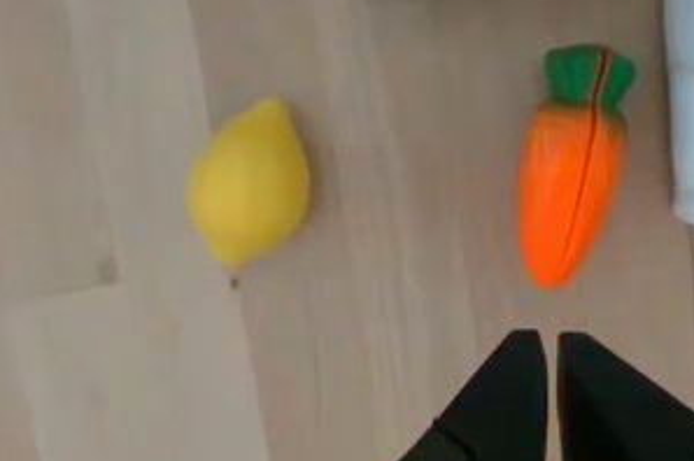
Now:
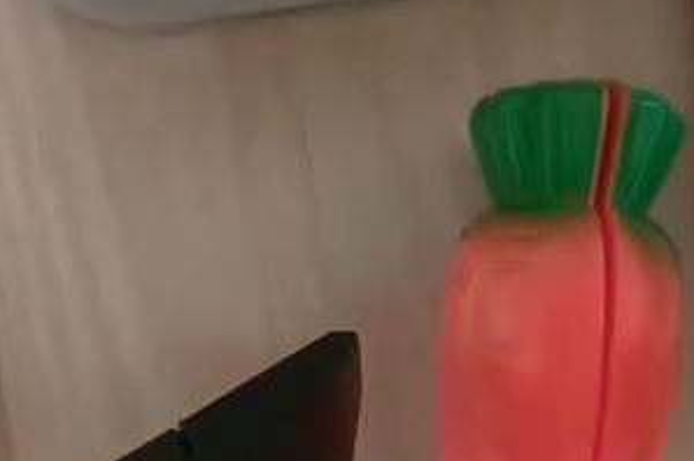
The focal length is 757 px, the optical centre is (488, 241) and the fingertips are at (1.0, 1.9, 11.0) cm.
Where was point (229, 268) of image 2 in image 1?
[433, 111]
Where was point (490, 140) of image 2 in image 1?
[551, 71]
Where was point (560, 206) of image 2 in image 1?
[578, 102]
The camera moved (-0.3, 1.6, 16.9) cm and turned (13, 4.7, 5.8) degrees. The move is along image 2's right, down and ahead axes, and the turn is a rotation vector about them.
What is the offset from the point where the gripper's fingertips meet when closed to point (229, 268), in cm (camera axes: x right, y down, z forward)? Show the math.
Same point in image 1: (433, 111)
Lens distortion: small
With the camera's turn undone = (433, 111) rotated by (-13, -4.7, -5.8) degrees = (367, 293)
Shift in x = 367 - 229 = 138 px
Pixels from centre = 367 - 488 = -121 px
Depth = (focal length * move right - pixels from centre * move ahead) / shift = (757 * (-0.3) - (-121) * 16.9) / 138 = (-227.1 - (-2044.9)) / 138 = 1817.8 / 138 = 13.2 cm
Right of the camera = (x - centre x) * depth / focal length = (229 - 488) * 13.2 / 757 = -4.5 cm
Down from the camera = (y - centre y) * depth / focal length = (268 - 241) * 13.2 / 757 = 0.5 cm
From the fingertips = (right, down, depth) - fingertips = (-4.5, 0.5, 13.2) - (1.0, 1.9, 11.0) = (-5.5, -1.4, 2.2) cm
Between the fingers? no
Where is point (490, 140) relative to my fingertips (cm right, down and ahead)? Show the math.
Same point in image 1: (551, 71)
Lens distortion: small
With the camera's turn undone = (551, 71) rotated by (-13, -4.7, -5.8) degrees = (479, 243)
Shift in y = 243 - 140 = 103 px
Pixels from centre = 243 - 241 = 2 px
Depth = (focal length * move down - pixels from centre * move ahead) / shift = (757 * 1.6 - 2 * 16.9) / 103 = (1211.2 - 33.8) / 103 = 1177.4 / 103 = 11.4 cm
Right of the camera = (x - centre x) * depth / focal length = (490 - 488) * 11.4 / 757 = 0.0 cm
Down from the camera = (y - centre y) * depth / focal length = (140 - 241) * 11.4 / 757 = -1.5 cm
From the fingertips = (right, down, depth) - fingertips = (0.0, -1.5, 11.4) - (1.0, 1.9, 11.0) = (-1.0, -3.4, 0.4) cm
Between the fingers? no
